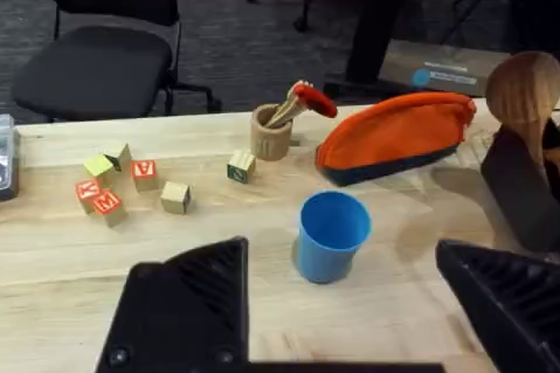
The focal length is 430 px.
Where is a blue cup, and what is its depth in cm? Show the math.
Location: (332, 235)
Opposite edges: (326, 284), (339, 191)
Apparent size = sqrt((339 - 326)^2 + (284 - 191)^2) = 94 px
True size ≈ 11.4 cm
Depth = focal length * true size / apparent size = 430 * 11.4 / 94 = 52.1 cm
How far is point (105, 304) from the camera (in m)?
0.497
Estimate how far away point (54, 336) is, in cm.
47.5
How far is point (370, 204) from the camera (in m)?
0.590
